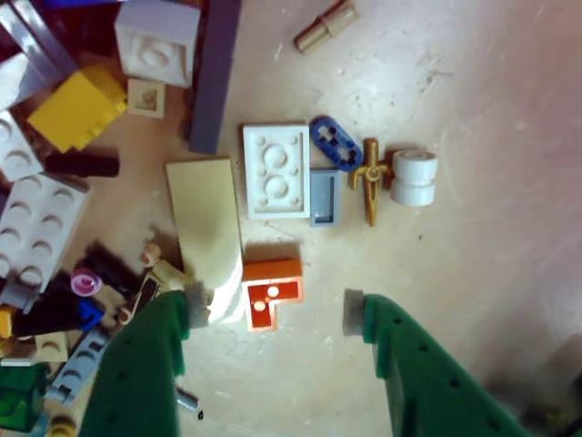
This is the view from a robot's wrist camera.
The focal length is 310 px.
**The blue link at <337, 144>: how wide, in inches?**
0.5

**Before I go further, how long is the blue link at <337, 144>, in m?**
0.031

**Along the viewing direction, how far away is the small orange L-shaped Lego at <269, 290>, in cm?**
16.5

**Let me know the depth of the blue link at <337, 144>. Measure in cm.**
15.2

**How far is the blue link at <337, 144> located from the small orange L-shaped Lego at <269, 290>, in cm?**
8.2

